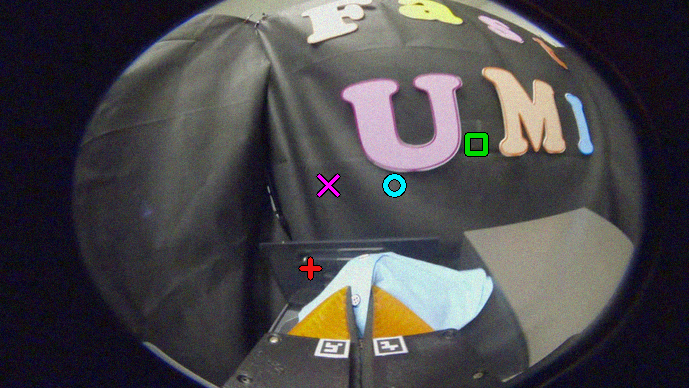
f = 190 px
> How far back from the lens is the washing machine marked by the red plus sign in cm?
32.6 cm
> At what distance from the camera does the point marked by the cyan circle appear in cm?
46.4 cm
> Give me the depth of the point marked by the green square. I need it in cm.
37.9 cm
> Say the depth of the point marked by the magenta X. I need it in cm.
51.5 cm
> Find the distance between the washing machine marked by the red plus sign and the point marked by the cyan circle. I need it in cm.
29.2 cm
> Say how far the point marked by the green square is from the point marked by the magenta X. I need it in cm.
39.9 cm
